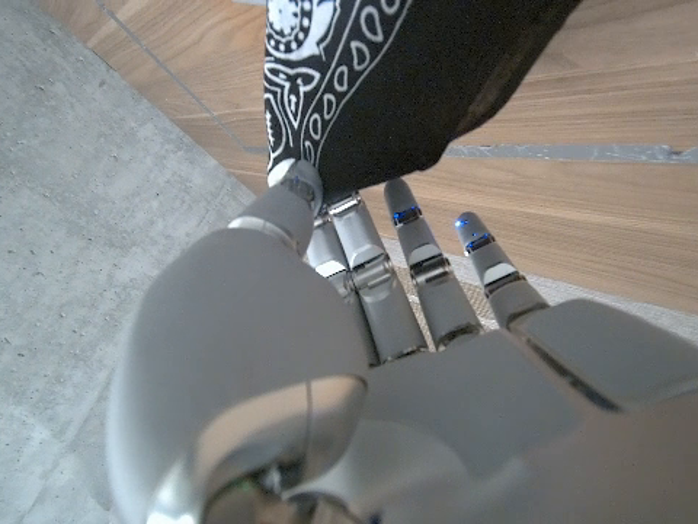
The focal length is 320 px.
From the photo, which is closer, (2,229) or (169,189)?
(2,229)

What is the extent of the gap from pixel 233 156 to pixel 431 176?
0.493 m

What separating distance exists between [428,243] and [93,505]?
1071mm

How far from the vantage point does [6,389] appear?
627mm

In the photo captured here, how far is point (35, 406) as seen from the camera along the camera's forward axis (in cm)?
66.3

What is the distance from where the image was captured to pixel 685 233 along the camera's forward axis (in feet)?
0.997

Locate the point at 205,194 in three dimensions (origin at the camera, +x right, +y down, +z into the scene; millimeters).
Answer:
(-370, -159, 835)

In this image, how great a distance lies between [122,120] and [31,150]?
0.539 feet

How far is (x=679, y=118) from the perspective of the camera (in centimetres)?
22.6

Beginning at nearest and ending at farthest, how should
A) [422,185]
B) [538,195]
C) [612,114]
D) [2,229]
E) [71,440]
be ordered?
[612,114] < [538,195] < [422,185] < [2,229] < [71,440]

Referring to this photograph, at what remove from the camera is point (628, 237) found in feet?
1.130

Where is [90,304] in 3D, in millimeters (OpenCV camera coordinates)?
(-566, 87, 702)

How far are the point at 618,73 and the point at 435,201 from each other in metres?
0.260

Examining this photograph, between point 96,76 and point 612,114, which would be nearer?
point 612,114

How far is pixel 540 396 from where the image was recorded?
0.060 meters

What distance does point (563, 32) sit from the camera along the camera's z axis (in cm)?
21.8

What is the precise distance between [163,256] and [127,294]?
111 millimetres

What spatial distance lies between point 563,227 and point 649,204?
0.295 feet

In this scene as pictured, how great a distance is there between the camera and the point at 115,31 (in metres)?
0.517

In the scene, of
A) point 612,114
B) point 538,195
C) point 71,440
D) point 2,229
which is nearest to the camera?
point 612,114

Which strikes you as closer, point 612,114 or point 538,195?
point 612,114

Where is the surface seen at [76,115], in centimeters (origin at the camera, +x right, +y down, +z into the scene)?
(-53.0, -26.1, 63.1)

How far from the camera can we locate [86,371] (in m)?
0.717
